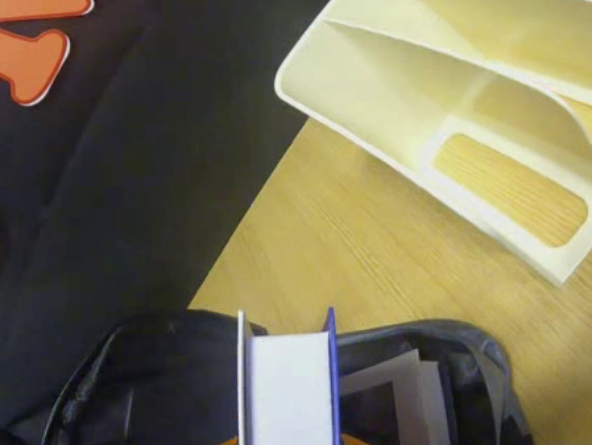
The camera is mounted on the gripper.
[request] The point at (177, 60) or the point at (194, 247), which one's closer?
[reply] The point at (177, 60).
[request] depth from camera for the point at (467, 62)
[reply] 9.3 inches.
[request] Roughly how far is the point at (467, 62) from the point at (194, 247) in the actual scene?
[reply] 23.5 inches.
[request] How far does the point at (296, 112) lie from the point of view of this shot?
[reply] 26.3 inches.
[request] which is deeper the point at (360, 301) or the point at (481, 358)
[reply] The point at (360, 301).
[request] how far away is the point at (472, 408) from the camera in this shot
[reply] 9.9 inches.
